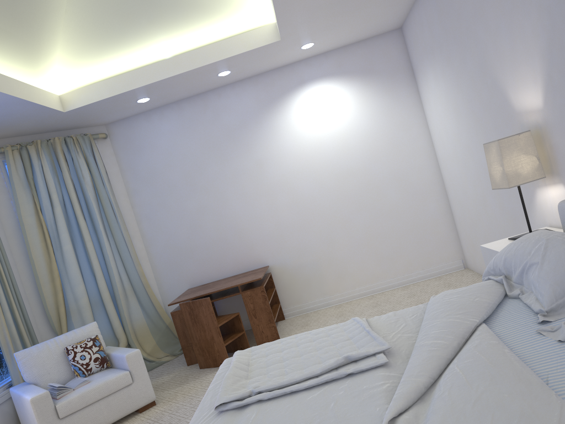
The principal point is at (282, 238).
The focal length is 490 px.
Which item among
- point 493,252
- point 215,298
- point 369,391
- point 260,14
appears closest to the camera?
point 369,391

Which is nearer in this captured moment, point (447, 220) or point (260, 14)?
point (260, 14)

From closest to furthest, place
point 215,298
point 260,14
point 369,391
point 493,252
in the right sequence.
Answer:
point 369,391 < point 493,252 < point 260,14 < point 215,298

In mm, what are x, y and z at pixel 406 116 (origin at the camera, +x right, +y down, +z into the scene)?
(1251, -1226, 4912)

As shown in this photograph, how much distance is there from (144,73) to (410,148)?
2.64 metres

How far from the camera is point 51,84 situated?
4295 millimetres

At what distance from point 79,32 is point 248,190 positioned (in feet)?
6.82

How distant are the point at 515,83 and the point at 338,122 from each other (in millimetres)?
2299

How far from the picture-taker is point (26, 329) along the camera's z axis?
417 cm

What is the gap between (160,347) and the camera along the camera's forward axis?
5.03 m

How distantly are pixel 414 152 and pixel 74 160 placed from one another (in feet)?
11.0

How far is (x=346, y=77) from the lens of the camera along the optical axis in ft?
16.1

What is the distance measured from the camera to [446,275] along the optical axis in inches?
195

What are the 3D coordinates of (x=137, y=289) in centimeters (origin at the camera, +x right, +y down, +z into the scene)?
(-148, 52, 498)

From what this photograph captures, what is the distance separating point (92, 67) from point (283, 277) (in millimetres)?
2678

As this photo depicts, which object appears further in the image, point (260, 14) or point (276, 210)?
point (276, 210)

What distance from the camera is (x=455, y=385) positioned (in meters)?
1.38

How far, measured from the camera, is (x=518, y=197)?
3226mm

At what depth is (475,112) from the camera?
11.7ft

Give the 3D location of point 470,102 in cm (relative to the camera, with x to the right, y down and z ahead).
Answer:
(138, -100, 359)

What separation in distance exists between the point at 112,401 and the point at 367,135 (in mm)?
3369

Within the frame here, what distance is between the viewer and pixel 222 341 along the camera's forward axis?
4.12 m

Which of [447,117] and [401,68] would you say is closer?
[447,117]
